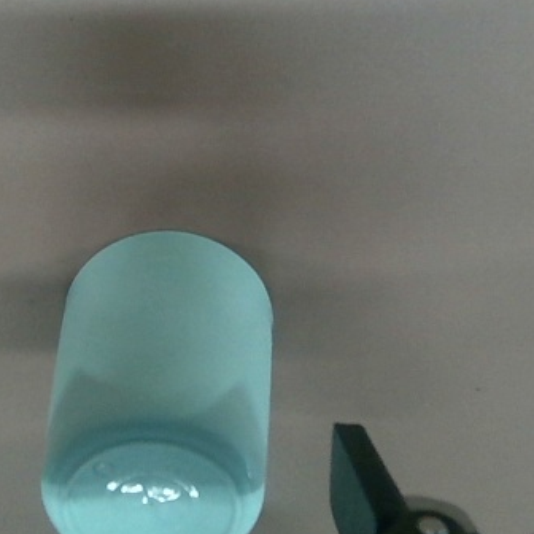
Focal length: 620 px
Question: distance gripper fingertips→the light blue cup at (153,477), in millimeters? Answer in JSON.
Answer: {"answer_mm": 21}

